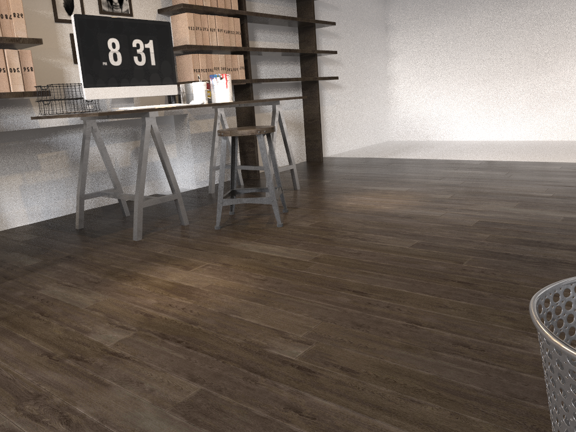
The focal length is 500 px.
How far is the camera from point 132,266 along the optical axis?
86.0 inches

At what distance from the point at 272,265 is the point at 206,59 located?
6.90ft

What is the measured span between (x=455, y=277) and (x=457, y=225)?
70 cm

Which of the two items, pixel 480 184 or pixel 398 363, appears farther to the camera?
pixel 480 184

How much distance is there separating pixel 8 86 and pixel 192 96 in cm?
111

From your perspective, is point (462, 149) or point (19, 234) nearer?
point (19, 234)

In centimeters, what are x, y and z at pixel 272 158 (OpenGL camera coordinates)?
(-9, 33, -288)

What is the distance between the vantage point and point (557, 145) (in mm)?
5005

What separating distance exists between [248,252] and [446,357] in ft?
3.77

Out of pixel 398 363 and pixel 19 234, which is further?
pixel 19 234

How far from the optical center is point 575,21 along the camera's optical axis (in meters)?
4.98

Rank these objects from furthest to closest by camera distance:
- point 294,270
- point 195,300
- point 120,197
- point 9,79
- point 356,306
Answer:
point 120,197 → point 9,79 → point 294,270 → point 195,300 → point 356,306

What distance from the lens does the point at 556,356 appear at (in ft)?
2.05

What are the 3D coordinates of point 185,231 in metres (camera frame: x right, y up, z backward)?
(-0.55, -0.08, -2.71)

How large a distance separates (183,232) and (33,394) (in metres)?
1.47

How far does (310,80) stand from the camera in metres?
4.70

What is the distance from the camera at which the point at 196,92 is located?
322cm

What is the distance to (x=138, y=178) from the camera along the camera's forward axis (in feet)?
8.46

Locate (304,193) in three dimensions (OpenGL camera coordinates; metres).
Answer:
(0.11, 0.16, -3.50)

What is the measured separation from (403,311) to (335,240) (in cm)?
81

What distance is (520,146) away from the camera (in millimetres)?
5116

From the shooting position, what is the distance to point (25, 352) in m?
1.49

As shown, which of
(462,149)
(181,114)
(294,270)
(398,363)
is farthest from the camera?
(462,149)
